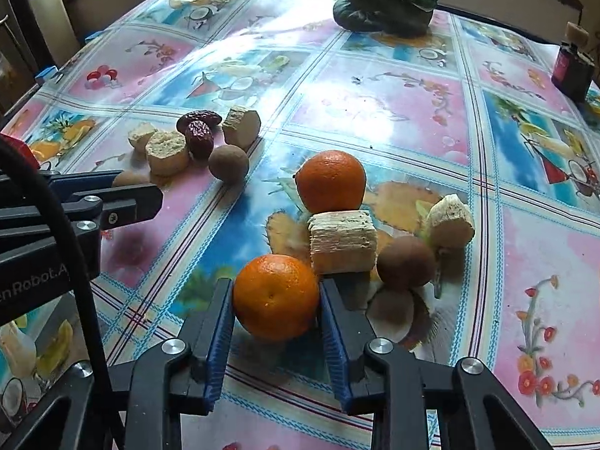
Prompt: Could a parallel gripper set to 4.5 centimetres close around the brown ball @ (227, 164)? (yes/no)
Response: Yes.

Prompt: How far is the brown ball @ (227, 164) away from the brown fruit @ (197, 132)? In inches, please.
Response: Roughly 1.6 inches.

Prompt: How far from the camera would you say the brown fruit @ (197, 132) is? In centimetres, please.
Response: That's 19.0 centimetres.

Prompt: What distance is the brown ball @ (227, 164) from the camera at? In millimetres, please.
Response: It's 168 millimetres away.

